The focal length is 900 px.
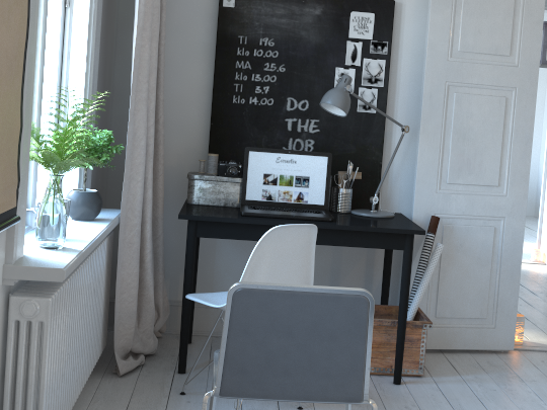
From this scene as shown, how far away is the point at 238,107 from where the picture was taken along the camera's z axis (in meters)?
4.84

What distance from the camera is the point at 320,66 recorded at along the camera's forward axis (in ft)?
15.8

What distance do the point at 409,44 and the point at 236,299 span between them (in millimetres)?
2717

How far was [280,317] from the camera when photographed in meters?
2.60

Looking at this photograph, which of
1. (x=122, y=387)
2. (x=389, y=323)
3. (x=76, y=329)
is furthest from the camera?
(x=389, y=323)

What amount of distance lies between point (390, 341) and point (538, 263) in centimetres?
416

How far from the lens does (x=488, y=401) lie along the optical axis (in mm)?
4182

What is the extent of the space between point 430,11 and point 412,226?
47.0 inches

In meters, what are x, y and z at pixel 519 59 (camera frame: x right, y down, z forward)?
(1.35, -0.80, 4.83)

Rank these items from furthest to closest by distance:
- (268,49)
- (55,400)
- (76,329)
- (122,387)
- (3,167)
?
1. (268,49)
2. (122,387)
3. (76,329)
4. (55,400)
5. (3,167)

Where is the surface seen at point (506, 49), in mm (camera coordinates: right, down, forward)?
(1273, -850, 4805)

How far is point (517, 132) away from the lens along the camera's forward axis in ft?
16.0

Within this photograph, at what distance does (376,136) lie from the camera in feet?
16.0

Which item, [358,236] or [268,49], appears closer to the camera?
[358,236]

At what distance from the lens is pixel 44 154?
3034 millimetres

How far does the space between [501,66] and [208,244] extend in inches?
74.0

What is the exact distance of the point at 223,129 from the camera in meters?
4.85

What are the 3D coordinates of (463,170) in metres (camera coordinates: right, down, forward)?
(1.04, -0.19, 4.85)

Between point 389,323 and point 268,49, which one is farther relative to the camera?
point 268,49

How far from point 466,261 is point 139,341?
1815 millimetres

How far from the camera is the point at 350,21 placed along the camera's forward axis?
15.8 ft

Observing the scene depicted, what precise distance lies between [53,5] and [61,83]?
0.35 meters

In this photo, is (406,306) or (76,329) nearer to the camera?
(76,329)
